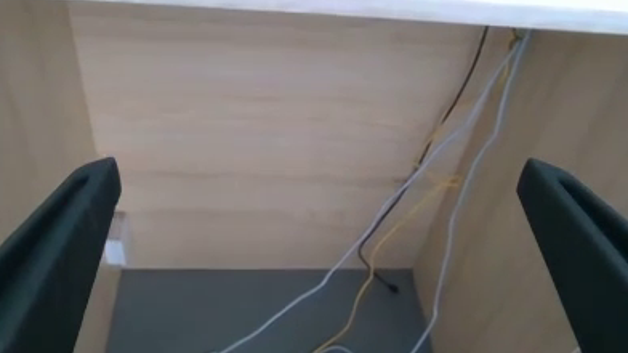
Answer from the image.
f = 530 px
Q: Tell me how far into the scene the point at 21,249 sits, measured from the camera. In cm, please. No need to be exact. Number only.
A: 9
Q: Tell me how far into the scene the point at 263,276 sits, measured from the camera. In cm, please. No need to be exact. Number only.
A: 135
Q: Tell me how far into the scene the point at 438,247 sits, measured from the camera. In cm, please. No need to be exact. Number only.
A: 128
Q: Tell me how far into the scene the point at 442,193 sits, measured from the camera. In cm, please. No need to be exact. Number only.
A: 124
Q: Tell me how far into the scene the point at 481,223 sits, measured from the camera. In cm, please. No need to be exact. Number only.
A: 109
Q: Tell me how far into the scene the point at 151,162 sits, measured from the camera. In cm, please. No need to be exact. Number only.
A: 108
